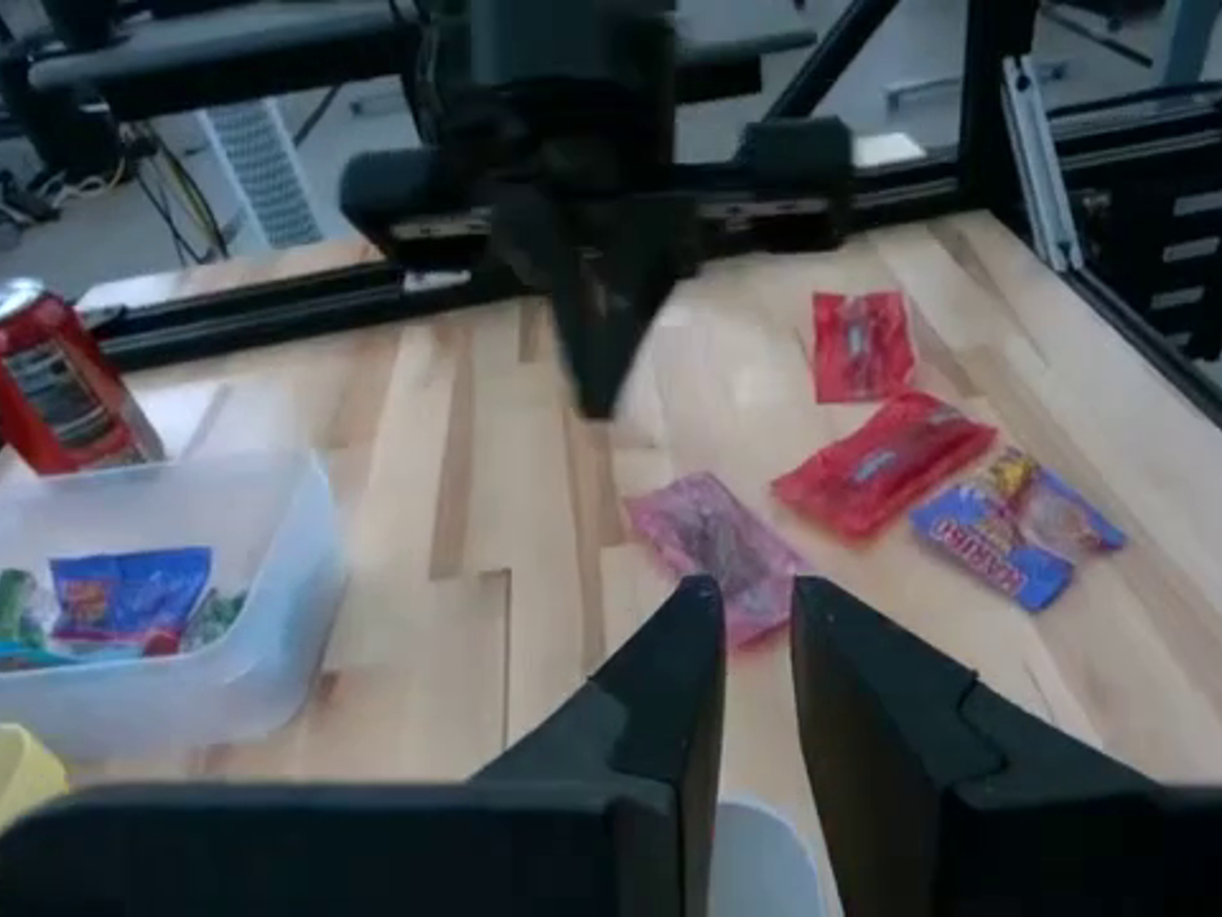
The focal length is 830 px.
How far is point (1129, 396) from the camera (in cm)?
43.9
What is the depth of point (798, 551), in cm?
39.0
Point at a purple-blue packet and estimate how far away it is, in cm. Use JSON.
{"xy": [128, 594], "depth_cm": 38.7}
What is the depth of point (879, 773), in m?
0.072
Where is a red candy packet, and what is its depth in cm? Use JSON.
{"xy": [711, 538], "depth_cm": 40.1}
